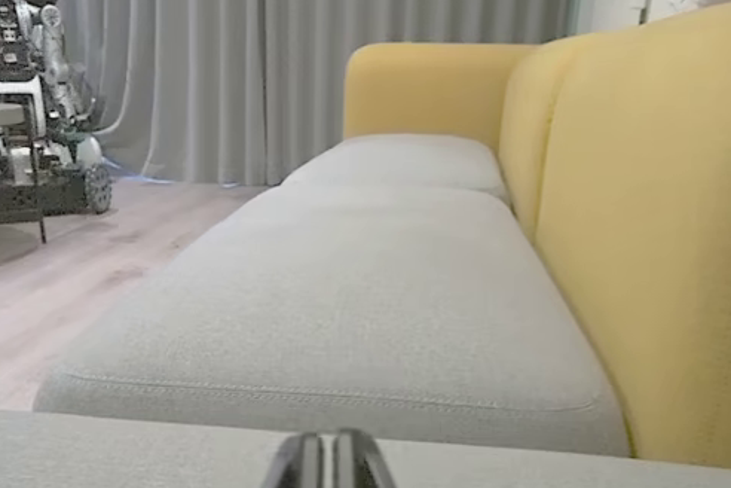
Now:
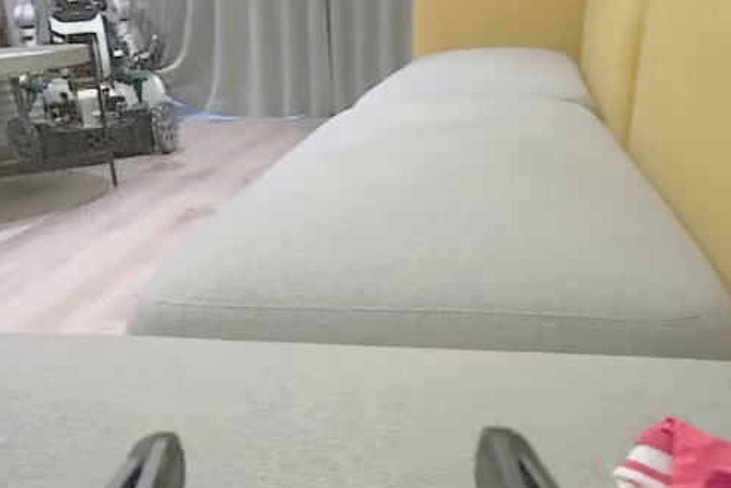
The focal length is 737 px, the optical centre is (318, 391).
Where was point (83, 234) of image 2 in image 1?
[7, 291]
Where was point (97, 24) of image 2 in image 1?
[34, 85]
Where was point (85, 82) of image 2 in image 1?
[19, 140]
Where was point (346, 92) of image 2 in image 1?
[280, 164]
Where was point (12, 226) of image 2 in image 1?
out of view
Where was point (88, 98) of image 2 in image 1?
[21, 156]
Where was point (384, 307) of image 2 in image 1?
[290, 389]
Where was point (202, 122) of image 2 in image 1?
[137, 185]
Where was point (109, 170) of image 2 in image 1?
[38, 227]
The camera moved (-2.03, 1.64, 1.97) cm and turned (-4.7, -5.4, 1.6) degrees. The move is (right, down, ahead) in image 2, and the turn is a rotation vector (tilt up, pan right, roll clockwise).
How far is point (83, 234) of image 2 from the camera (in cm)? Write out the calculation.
In image 1: (7, 291)
Lens distortion: small
Corrected for the turn = (7, 291) rotated by (4.7, 5.4, -1.6) degrees = (79, 241)
Shift in y = 241 − 234 = 7 px, too small to triangulate
Depth ≈ 206.5 cm
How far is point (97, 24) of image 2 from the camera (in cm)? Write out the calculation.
In image 1: (34, 85)
Lens distortion: small
Corrected for the turn = (34, 85) rotated by (4.7, 5.4, -1.6) degrees = (93, 30)
Shift in y = 30 − 24 = 6 px, too small to triangulate
Depth ≈ 270.6 cm
